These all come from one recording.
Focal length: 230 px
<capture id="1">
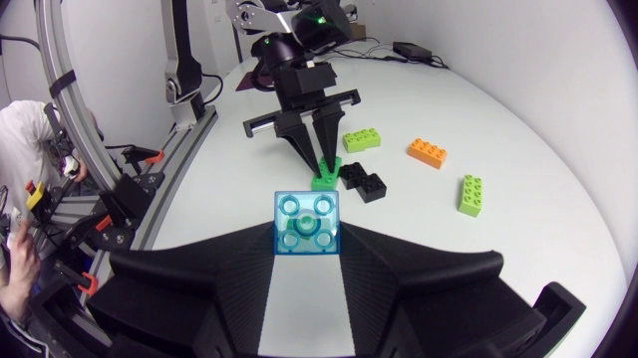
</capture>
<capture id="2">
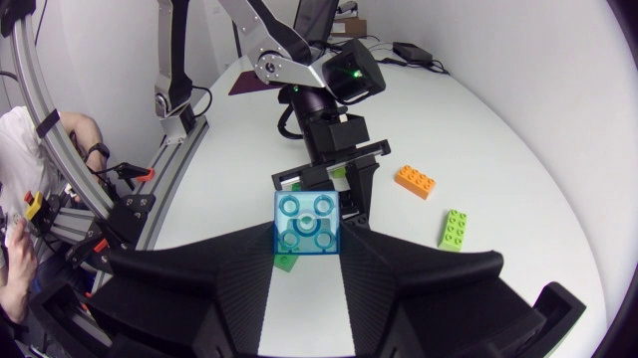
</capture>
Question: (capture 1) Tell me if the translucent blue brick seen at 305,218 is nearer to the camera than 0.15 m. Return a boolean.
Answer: true

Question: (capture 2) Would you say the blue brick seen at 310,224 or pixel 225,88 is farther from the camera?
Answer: pixel 225,88

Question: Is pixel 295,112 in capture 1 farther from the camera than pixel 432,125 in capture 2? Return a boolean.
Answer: false

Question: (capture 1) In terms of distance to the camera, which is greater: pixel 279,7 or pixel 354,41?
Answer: pixel 354,41

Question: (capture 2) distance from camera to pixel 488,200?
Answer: 0.312 m

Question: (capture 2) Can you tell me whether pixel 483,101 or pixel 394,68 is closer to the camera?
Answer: pixel 483,101

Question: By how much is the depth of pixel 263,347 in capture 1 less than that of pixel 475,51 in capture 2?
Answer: 0.423 m

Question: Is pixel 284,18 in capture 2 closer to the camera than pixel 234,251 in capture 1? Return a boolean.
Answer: false

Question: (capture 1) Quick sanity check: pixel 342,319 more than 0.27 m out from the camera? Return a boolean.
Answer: false

